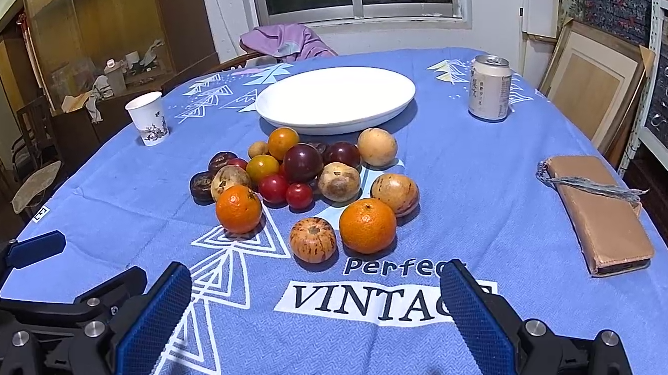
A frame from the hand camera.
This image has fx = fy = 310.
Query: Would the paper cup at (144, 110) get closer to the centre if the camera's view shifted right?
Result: no
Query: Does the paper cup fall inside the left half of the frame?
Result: yes
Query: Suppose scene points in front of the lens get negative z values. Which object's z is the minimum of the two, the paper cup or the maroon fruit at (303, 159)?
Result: the paper cup
